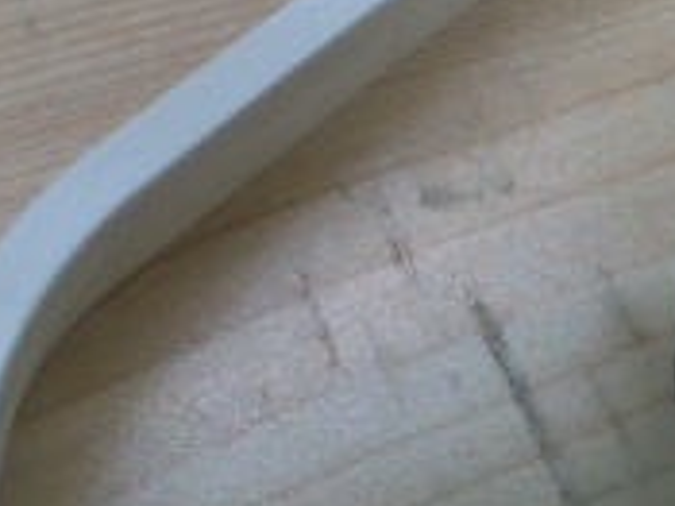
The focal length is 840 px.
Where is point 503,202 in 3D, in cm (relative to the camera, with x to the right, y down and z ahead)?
(2.0, -0.7, 11.2)

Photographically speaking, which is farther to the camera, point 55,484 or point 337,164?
point 337,164

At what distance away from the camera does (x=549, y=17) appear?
4.93 inches

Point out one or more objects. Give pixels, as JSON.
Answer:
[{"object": "white ring", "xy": [295, 56]}]

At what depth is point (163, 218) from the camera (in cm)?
8.9

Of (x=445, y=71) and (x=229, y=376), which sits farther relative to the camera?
(x=445, y=71)

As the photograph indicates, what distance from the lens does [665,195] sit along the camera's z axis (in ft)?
0.383

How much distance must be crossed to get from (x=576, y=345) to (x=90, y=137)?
0.215 ft

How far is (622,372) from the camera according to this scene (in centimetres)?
10.7

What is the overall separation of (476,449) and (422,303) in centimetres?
1.8

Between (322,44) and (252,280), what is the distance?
0.109 feet

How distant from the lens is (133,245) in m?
0.085

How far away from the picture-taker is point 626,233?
0.114 m

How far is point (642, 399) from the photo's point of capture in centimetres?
10.6

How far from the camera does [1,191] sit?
0.102m

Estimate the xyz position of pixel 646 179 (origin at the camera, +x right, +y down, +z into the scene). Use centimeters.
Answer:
(3.9, -1.0, 11.7)

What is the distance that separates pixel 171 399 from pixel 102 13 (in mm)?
56
